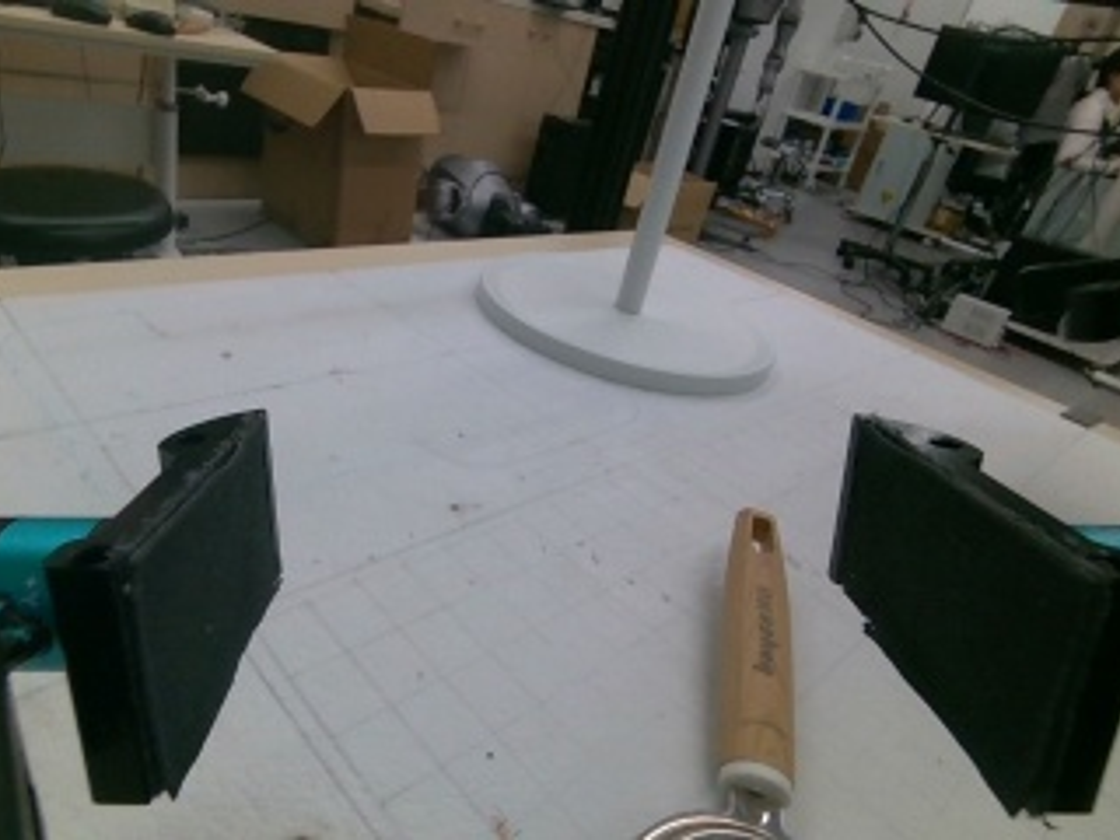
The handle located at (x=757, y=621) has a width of 0.8 inches.
